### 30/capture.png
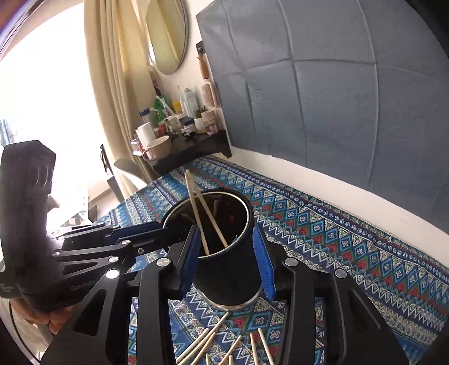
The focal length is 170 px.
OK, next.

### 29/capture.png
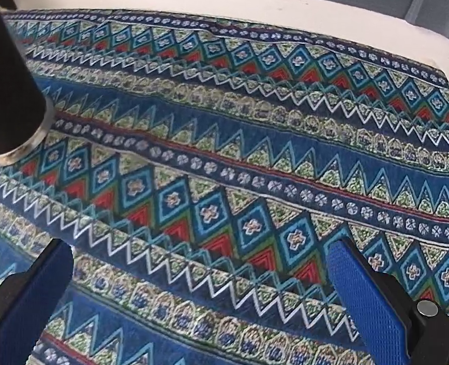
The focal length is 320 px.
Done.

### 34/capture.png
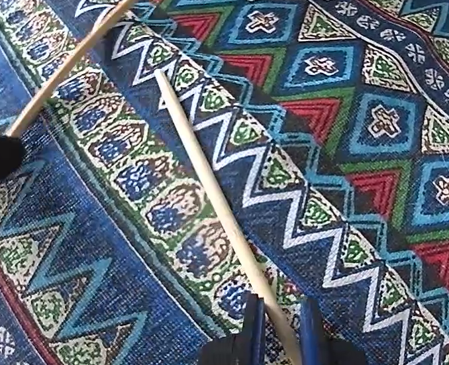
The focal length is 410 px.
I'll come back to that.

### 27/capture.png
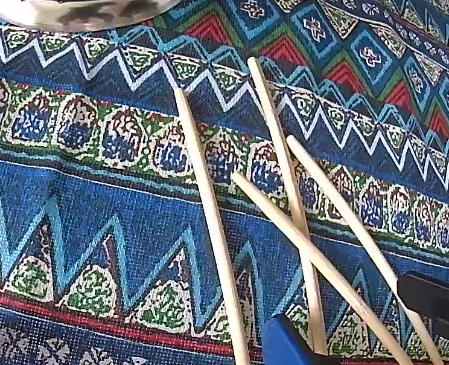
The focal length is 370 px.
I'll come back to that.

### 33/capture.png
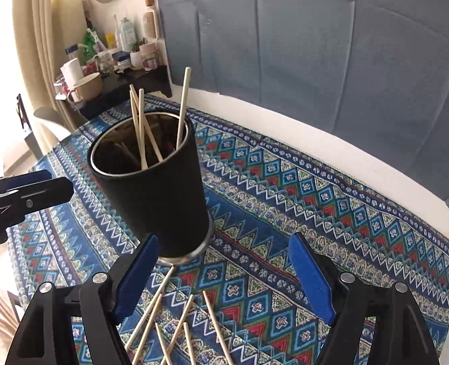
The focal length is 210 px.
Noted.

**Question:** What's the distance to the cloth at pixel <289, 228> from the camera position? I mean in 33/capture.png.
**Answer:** about 29.2 centimetres

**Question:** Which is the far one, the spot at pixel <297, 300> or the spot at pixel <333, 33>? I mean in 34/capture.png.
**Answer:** the spot at pixel <333, 33>

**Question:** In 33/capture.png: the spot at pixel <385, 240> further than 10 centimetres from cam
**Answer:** yep

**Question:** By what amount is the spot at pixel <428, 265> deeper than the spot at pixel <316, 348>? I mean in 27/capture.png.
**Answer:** about 3.5 centimetres

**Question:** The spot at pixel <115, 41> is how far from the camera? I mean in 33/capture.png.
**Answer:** about 68.1 centimetres

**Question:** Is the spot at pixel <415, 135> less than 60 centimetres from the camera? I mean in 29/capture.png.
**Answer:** yep

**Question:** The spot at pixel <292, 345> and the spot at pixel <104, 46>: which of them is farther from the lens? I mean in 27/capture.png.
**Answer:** the spot at pixel <104, 46>

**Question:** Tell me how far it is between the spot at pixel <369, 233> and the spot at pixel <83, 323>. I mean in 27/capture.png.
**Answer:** about 12.2 centimetres

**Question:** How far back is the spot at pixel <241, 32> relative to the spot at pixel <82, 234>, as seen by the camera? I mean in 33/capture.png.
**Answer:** about 11.3 centimetres

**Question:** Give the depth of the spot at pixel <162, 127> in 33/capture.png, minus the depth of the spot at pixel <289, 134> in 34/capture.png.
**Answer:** 6.6 centimetres

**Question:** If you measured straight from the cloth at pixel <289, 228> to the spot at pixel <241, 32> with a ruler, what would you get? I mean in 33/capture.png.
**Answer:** about 43.9 centimetres

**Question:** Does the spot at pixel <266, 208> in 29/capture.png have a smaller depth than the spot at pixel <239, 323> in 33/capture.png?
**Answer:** nope

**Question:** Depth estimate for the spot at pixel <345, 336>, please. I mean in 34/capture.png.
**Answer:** about 12.4 centimetres

